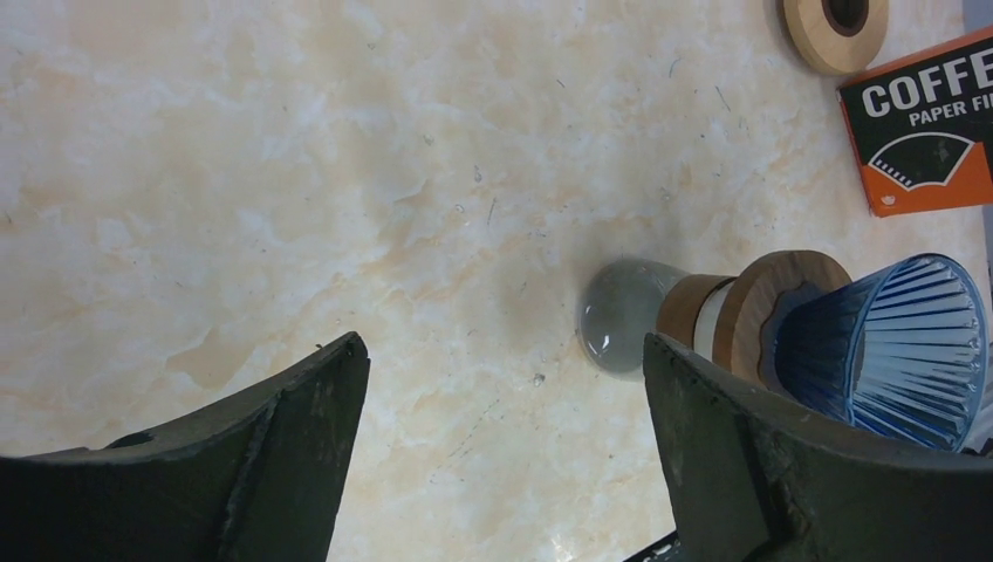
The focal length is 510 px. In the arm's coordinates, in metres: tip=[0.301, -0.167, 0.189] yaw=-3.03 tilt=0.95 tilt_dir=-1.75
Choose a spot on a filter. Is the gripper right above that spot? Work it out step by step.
Filter: at (881, 344)
Going straight down, the gripper lands at: (398, 317)
Offset right in the image ≈ 0.212 m
Offset up in the image ≈ -0.010 m
Image right, in the arm's axes = (cos(yaw), sin(yaw)) = (cos(-3.03), sin(-3.03)) = (-0.994, -0.111)
Image up, in the arm's axes = (-sin(yaw), cos(yaw)) = (0.111, -0.994)
Move = offset right · image right + offset up · image up = 0.212 · (-0.994, -0.111) + (-0.010) · (0.111, -0.994) = (-0.212, -0.014) m
Target = tip + move = (0.301, -0.167) + (-0.212, -0.014) = (0.089, -0.181) m
Length of the move = √((-0.212)² + (-0.014)²) = 0.212 m
Lined up (within 0.02 m)? 0.212 ≥ 0.02, so no
